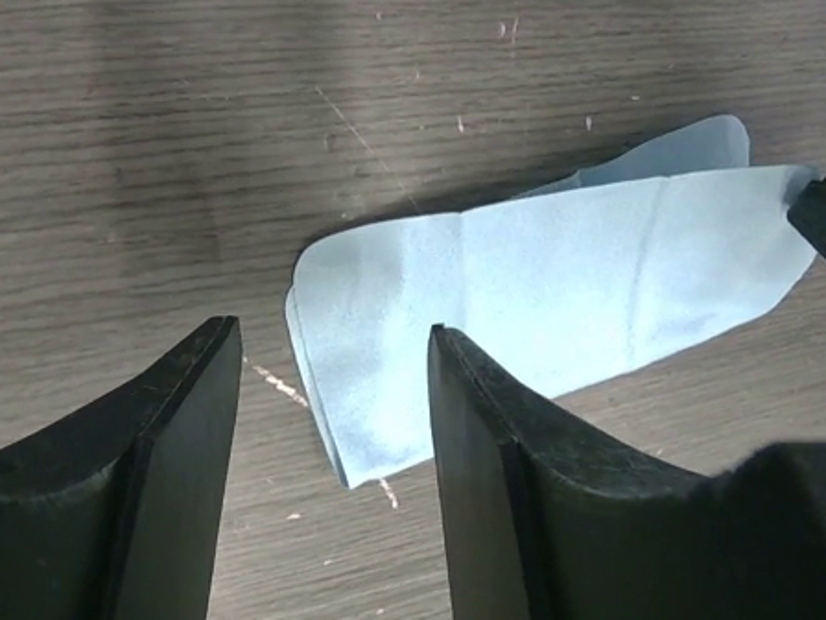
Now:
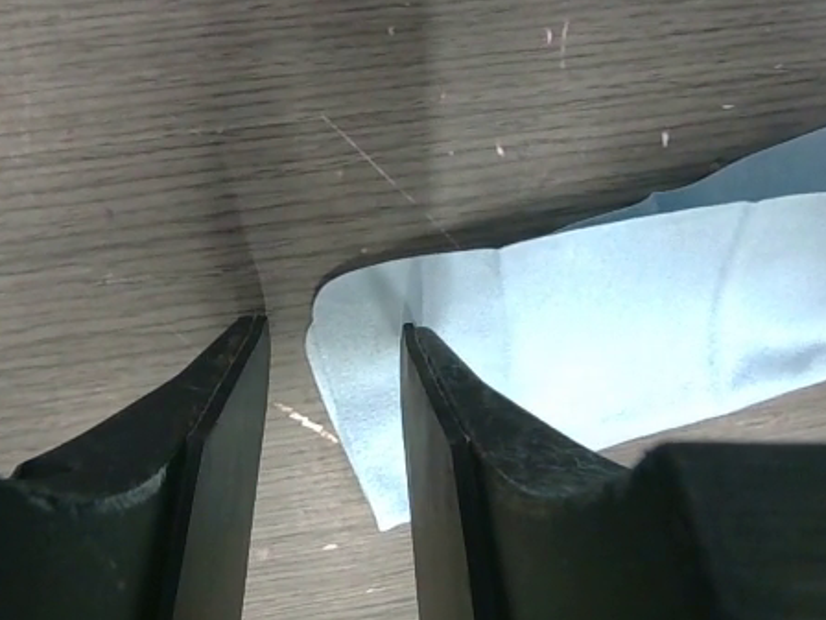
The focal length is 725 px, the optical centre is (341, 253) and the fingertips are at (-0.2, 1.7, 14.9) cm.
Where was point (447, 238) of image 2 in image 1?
[413, 206]
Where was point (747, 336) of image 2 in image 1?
[660, 302]
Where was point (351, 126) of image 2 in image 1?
[340, 98]
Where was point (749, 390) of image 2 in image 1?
[654, 350]
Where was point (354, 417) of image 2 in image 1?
[326, 379]
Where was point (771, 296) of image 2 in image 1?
[680, 264]
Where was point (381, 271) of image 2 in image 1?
[359, 234]
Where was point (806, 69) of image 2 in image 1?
[690, 70]
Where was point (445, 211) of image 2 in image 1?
[413, 180]
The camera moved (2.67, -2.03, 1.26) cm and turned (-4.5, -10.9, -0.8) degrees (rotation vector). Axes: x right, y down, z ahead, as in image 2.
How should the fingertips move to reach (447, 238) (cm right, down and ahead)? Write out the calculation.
In image 1: (413, 206)
Lens distortion: small
Corrected for the turn = (413, 206) rotated by (4.5, 10.9, 0.8) degrees = (559, 147)
Shift in x = 559 - 447 = 112 px
Pixels from centre = 559 - 341 = 218 px
Depth = (focal length · move right - pixels from centre · move ahead) / shift = (725 · 2.67 - 218 · 1.26) / 112 = (1935.75 - 274.68) / 112 = 1661.07 / 112 = 14.8 cm
Right of the camera = (x - centre x) · depth / focal length = (447 - 341) · 14.8 / 725 = 2.2 cm
Down from the camera = (y - centre y) · depth / focal length = (238 - 253) · 14.8 / 725 = -0.3 cm
From the fingertips = (right, down, depth) - fingertips = (2.2, -0.3, 14.8) - (-0.2, 1.7, 14.9) = (2.4, -2.0, -0.1) cm
Between the fingers? maybe
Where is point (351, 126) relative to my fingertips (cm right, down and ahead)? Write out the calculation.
In image 1: (340, 98)
Lens distortion: small
Corrected for the turn = (340, 98) rotated by (4.5, 10.9, 0.8) degrees = (484, 35)
Shift in x = 484 - 351 = 133 px
Pixels from centre = 484 - 341 = 143 px
Depth = (focal length · move right - pixels from centre · move ahead) / shift = (725 · 2.67 - 143 · 1.26) / 133 = (1935.75 - 180.18) / 133 = 1755.57 / 133 = 13.2 cm
Right of the camera = (x - centre x) · depth / focal length = (351 - 341) · 13.2 / 725 = 0.2 cm
Down from the camera = (y - centre y) · depth / focal length = (126 - 253) · 13.2 / 725 = -2.3 cm
From the fingertips = (right, down, depth) - fingertips = (0.2, -2.3, 13.2) - (-0.2, 1.7, 14.9) = (0.4, -4.0, -1.7) cm
Between the fingers? no
